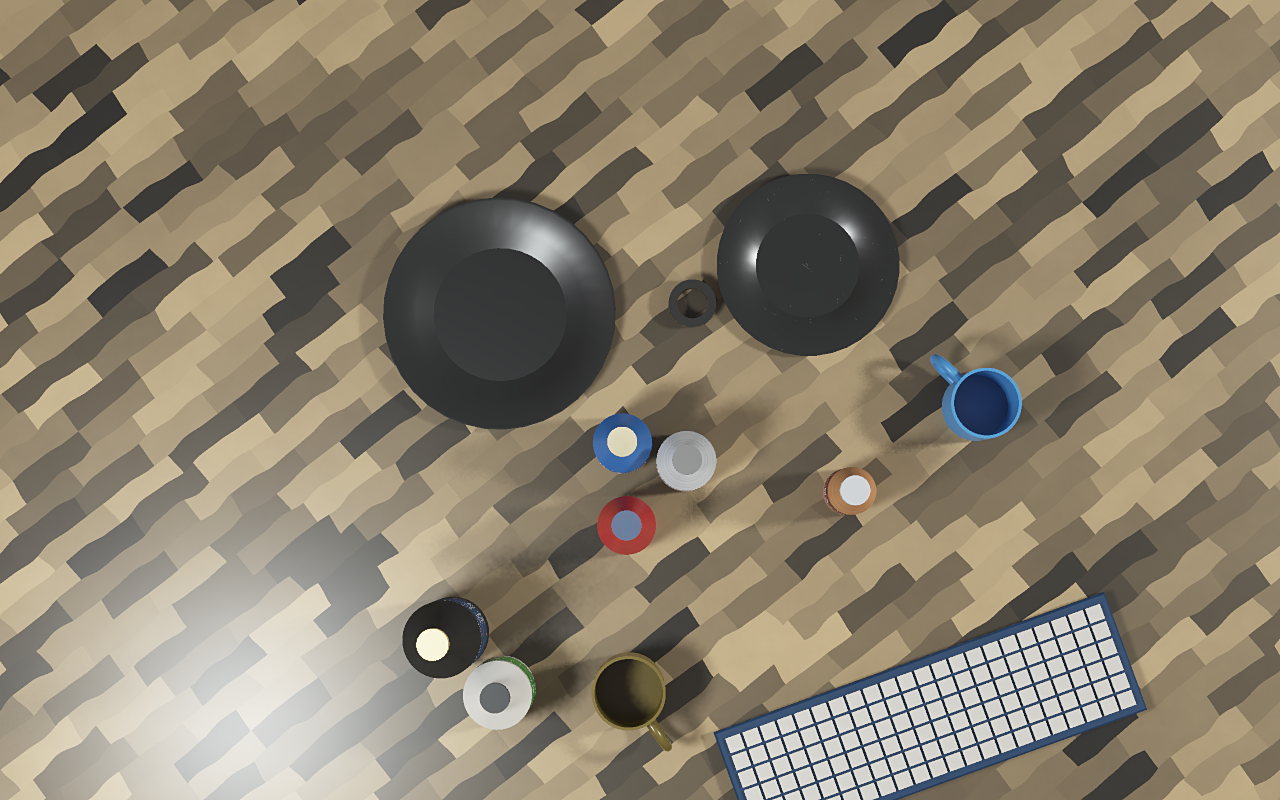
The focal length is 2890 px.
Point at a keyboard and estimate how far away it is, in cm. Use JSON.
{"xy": [941, 713], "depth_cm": 301.0}
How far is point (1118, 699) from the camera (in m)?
3.01
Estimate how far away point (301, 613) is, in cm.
303.2
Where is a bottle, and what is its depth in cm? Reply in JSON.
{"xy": [686, 461], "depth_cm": 290.1}
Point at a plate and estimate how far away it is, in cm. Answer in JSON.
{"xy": [808, 264], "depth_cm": 304.3}
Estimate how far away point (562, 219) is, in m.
3.03
